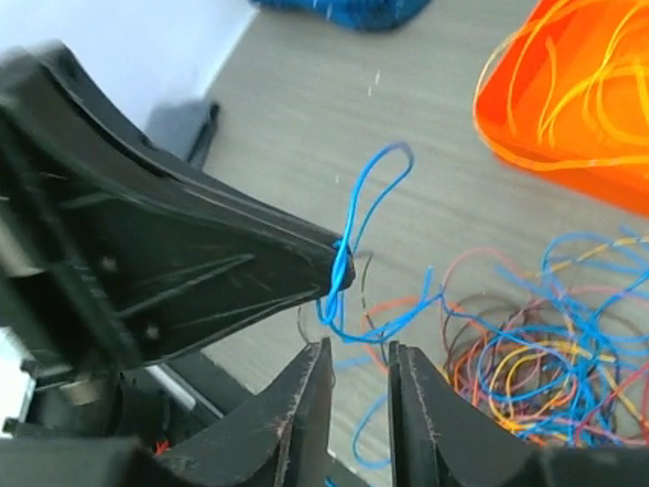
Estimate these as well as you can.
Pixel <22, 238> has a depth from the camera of 17.3 centimetres.
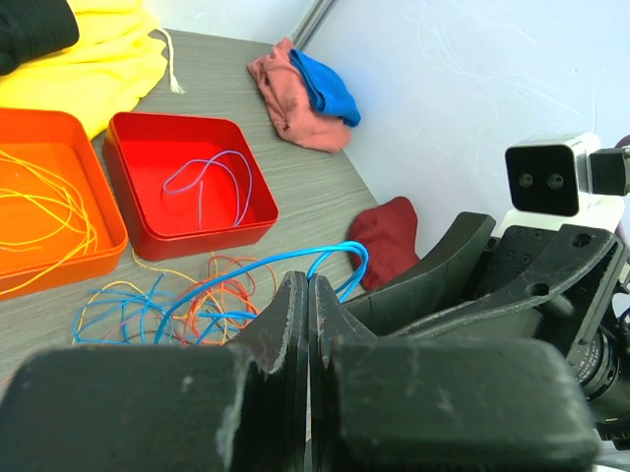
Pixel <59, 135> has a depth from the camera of 45.2 centimetres.
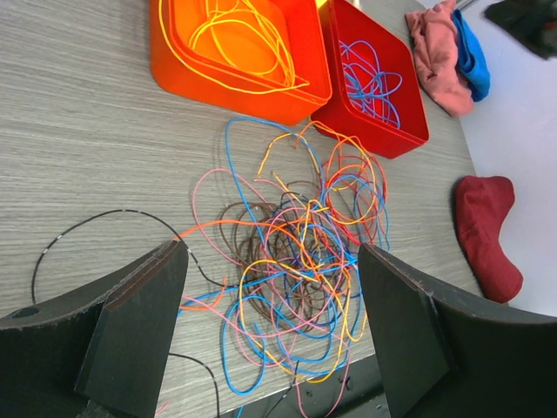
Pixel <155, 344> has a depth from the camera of 11.2 centimetres.
